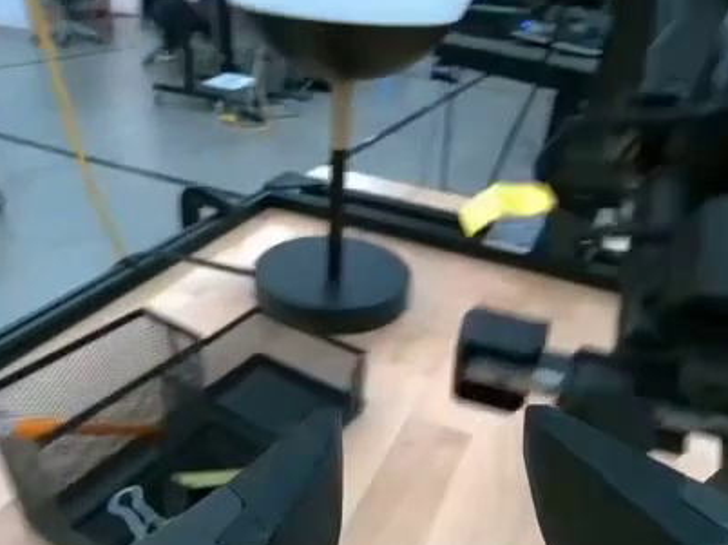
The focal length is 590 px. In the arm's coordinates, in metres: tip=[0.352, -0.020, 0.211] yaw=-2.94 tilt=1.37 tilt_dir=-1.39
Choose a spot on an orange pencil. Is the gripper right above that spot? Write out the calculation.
Orange pencil: at (31, 428)
Spot straight below the gripper: below the picture
Error right in the picture ~ -0.152 m
Error up in the picture ~ 0.114 m
Picture right, in the arm's axes = (cos(yaw), sin(yaw)) = (cos(-2.94), sin(-2.94)) = (-0.980, -0.200)
Picture up, in the arm's axes = (-sin(yaw), cos(yaw)) = (0.200, -0.980)
Move = error right * picture right + error up * picture up = -0.152 * (-0.980, -0.200) + 0.114 * (0.200, -0.980) = (0.172, -0.081) m
Target = tip + move = (0.352, -0.020) + (0.172, -0.081) = (0.524, -0.101) m
Distance to move = sqrt(0.172**2 + (-0.081)**2) = 0.190 m
Lined up (within 0.02 m)? 0.190 >= 0.02, so no
